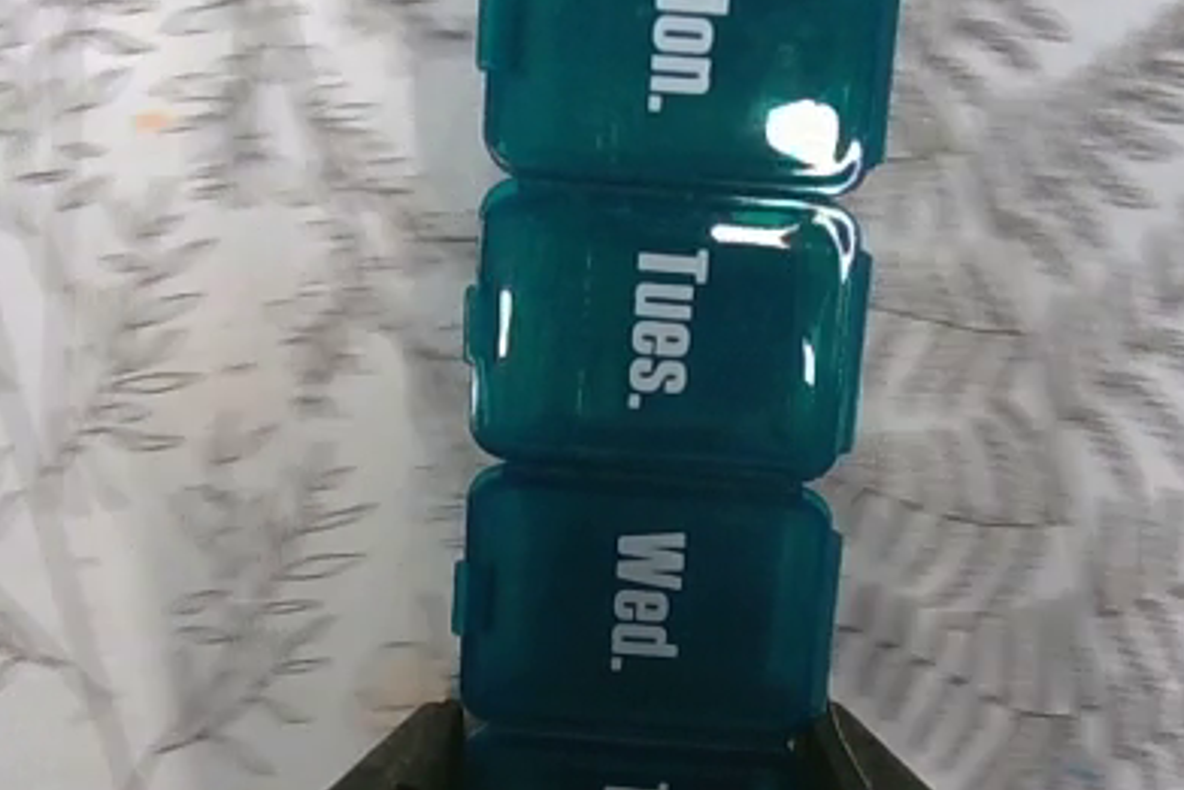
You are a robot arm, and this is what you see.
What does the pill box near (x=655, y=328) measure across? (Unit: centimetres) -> About 2.7 cm.
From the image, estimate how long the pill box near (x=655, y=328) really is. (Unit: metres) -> 0.040 m or so.
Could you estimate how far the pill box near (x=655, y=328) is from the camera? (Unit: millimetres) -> Looks like 120 mm.
